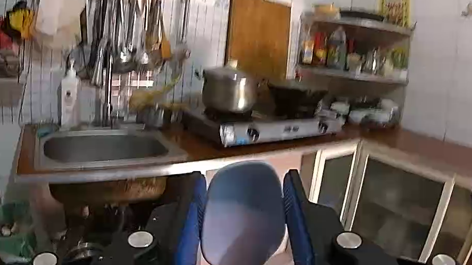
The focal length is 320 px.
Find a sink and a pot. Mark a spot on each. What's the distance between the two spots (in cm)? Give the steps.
Sink: pixel (103, 147), depth ≈ 107.6 cm
Pot: pixel (233, 88), depth ≈ 129.7 cm
Gap in the image plane ≈ 51.8 cm
Depth gap = 129.7 − 107.6 = 22.1 cm
Total distance = √(gap in the image plane² + depth gap²) = √(51.8² + 22.1²) = 56.3 cm
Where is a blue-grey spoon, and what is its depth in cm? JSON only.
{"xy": [243, 228], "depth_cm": 10.8}
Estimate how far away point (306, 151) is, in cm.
133.9
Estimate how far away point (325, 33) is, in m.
1.989
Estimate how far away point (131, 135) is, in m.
1.247
